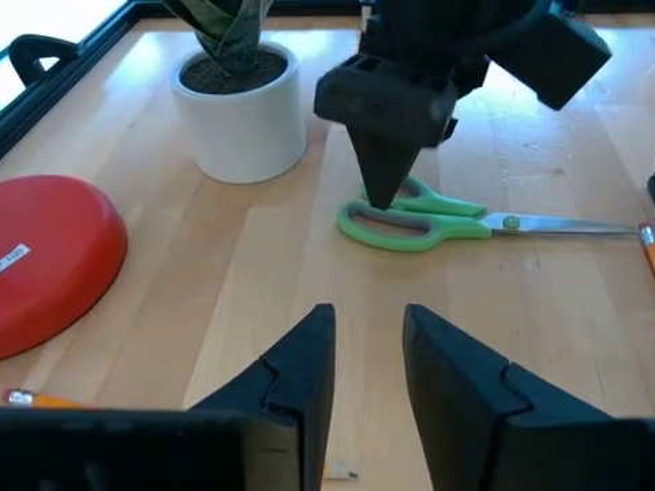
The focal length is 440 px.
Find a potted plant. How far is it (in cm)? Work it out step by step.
Pixel: (236, 77)
Edge pixels: (175, 95), (300, 80)
Size in pixels = sqrt((300 - 175)^2 + (95 - 80)^2) = 126 px
Real size ≈ 8.9 cm
Depth = focal length * real size / size in pixels = 440 * 8.9 / 126 = 31.1 cm
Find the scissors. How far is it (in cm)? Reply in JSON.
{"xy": [434, 216], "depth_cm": 30.6}
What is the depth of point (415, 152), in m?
0.247
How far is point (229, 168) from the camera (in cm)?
34.2
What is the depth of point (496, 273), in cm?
28.0
